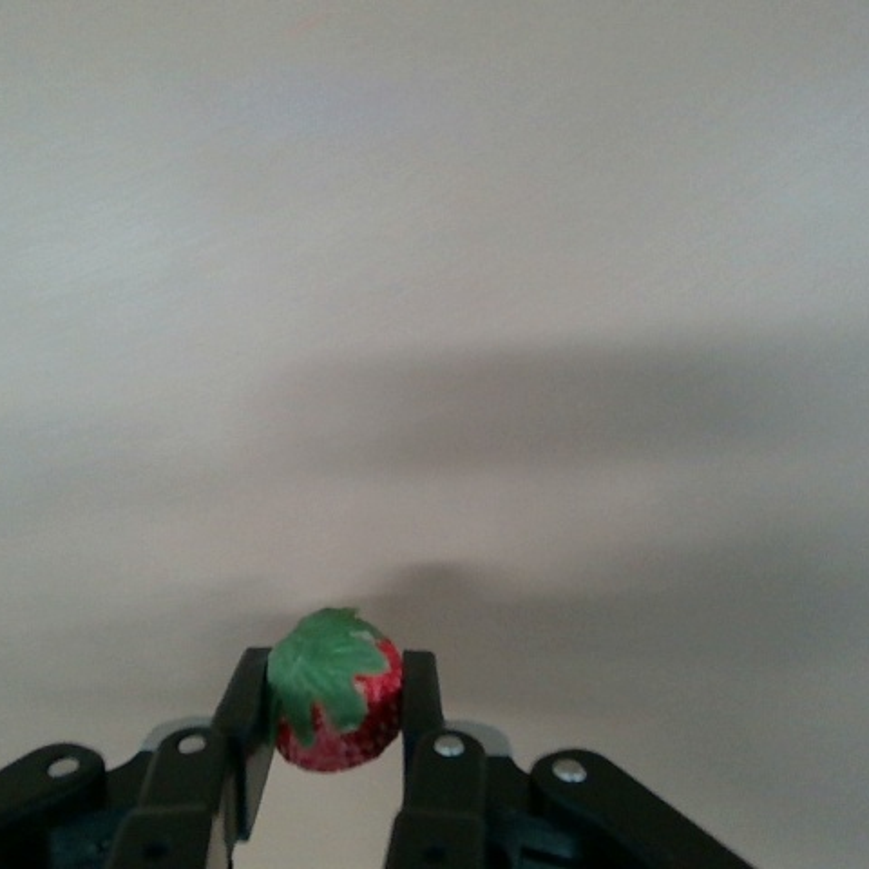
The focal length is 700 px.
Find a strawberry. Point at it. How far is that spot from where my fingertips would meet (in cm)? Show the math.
Where the fingertips would meet: at (342, 692), depth ~ 16.4 cm
Strawberry: at (334, 670), depth ~ 13.6 cm
Ahead = object depth - fingertip depth = 13.6 - 16.4 = -2.8 cm
Right of the fingertips ~ 0.0 cm
Down from the fingertips ~ -1.4 cm
Total distance = sqrt(ahead**2 + right**2 + down**2) = sqrt((-2.8)**2 + 0.0**2 + (-1.4)**2) = 3.1 cm
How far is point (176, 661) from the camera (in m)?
0.203
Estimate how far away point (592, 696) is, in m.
0.199
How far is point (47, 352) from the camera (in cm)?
19.0
